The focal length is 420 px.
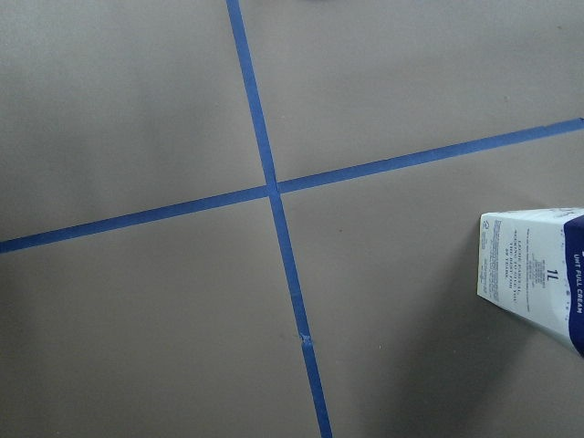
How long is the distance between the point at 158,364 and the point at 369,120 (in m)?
0.277

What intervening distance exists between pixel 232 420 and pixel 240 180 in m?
0.212

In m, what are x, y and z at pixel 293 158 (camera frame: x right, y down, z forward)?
(0.001, -0.053, 0.357)

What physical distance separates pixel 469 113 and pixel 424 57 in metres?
0.060

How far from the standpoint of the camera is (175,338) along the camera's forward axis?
370mm

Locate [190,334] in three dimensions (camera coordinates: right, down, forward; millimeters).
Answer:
(-89, 98, 369)

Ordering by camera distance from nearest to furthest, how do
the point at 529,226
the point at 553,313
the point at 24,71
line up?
the point at 553,313 < the point at 529,226 < the point at 24,71

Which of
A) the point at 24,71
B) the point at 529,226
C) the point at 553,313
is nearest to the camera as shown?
the point at 553,313

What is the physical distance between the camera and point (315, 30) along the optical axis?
34.8 centimetres

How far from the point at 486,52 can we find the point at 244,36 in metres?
0.200

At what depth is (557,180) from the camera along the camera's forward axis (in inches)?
14.05

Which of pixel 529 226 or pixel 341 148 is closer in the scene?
pixel 529 226

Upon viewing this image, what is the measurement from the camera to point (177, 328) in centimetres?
36.9

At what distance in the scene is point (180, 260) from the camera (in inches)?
14.34

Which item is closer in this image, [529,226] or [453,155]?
[529,226]

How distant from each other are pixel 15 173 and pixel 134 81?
5.08 inches

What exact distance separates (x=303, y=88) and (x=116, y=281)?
0.229 metres

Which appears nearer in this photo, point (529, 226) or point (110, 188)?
point (529, 226)

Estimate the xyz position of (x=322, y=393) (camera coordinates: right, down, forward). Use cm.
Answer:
(2.6, 15.1, 37.3)

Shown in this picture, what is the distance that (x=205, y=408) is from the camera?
1.229 feet

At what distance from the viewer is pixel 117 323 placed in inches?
14.53

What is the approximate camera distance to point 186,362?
37.2 cm

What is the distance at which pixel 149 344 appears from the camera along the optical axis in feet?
1.216
